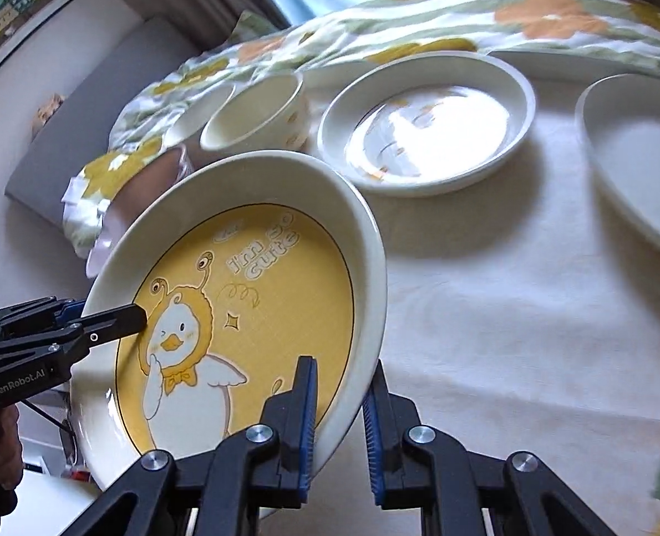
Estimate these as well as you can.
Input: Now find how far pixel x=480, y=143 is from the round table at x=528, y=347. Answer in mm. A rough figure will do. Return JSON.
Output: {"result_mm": 159}
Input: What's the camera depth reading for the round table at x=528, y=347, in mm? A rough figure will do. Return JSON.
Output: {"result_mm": 155}
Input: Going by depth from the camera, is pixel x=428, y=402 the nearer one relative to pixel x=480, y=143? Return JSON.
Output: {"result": true}
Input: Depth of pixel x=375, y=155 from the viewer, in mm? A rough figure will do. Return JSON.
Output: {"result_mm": 273}
